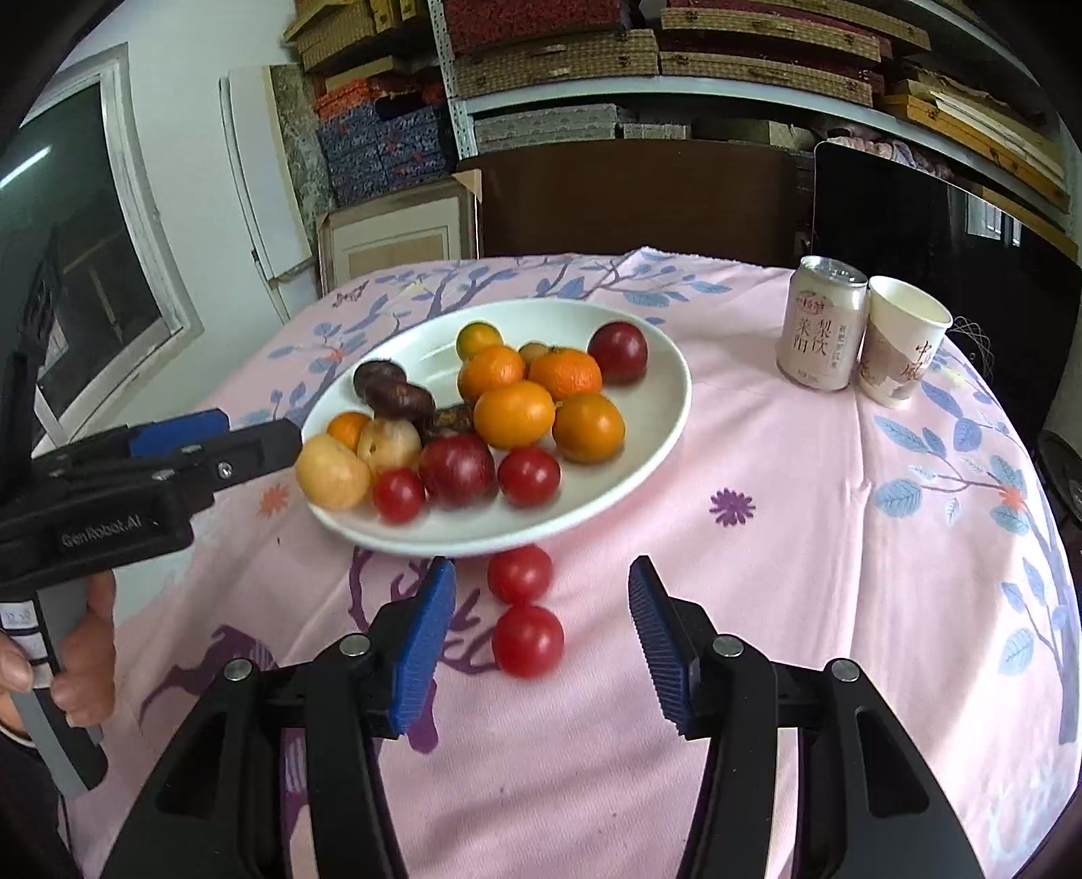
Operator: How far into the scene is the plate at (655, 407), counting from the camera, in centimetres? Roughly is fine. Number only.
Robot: 24
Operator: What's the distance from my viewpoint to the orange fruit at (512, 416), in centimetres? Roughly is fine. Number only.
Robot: 20
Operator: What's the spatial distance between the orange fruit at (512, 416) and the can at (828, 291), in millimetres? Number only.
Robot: 224
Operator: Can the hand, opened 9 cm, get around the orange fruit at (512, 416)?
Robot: Yes.
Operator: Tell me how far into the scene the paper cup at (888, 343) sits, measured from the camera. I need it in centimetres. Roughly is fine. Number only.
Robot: 21
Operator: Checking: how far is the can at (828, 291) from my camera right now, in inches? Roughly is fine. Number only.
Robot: 8
